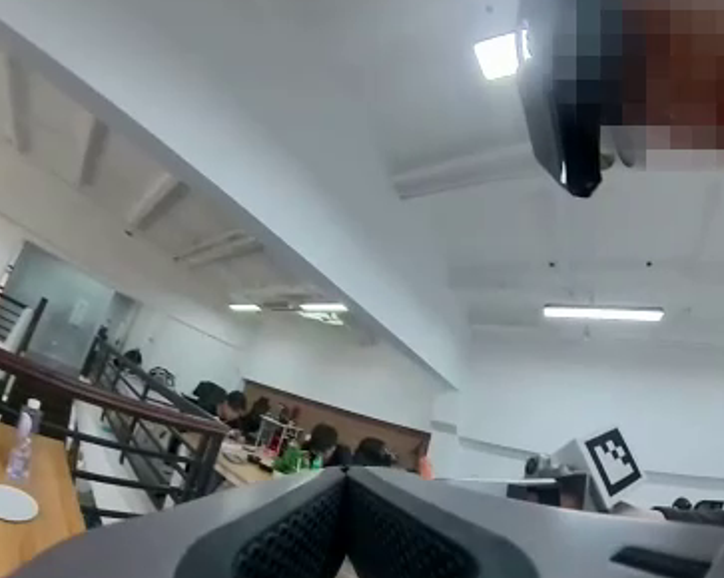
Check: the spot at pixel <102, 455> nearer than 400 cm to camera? Yes
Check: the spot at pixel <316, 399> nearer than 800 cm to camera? Yes
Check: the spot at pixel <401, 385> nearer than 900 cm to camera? Yes
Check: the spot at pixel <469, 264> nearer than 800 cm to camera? Yes
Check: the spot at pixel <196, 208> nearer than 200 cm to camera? No
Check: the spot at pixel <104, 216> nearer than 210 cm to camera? No
